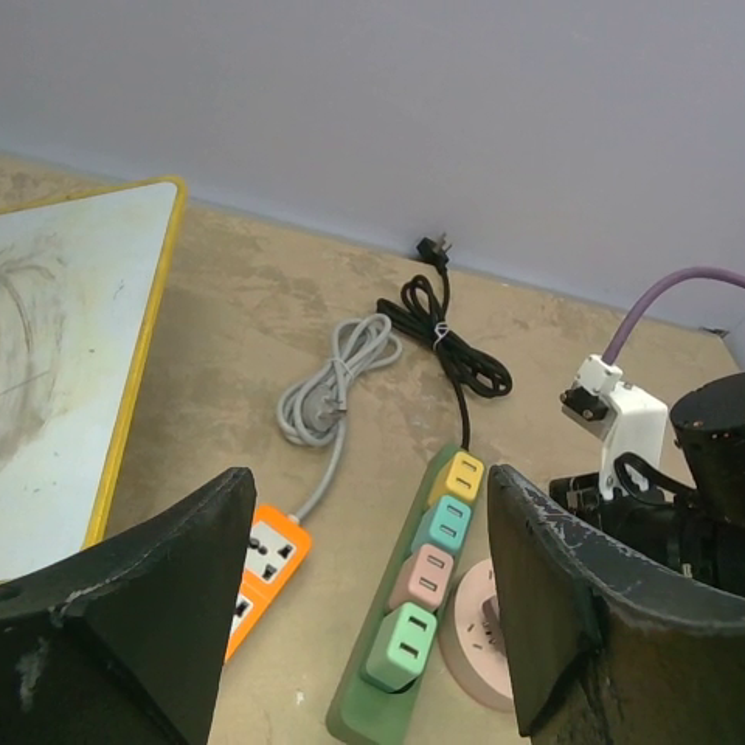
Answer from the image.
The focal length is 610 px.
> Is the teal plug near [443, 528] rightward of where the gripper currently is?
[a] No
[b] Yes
[b] Yes
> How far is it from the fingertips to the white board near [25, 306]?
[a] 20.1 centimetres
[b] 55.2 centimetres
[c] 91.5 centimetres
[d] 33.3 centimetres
[d] 33.3 centimetres
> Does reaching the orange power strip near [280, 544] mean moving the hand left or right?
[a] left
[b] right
[a] left
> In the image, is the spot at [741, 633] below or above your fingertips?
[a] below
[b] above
[a] below
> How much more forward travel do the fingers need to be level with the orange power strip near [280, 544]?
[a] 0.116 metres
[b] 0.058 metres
[a] 0.116 metres
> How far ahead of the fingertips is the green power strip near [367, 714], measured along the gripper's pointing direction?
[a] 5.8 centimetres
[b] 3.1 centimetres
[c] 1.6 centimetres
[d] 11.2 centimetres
[c] 1.6 centimetres
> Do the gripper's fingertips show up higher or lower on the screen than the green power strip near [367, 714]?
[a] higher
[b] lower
[a] higher
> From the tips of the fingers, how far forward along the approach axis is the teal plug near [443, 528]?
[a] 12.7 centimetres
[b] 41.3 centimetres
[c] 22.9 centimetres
[a] 12.7 centimetres
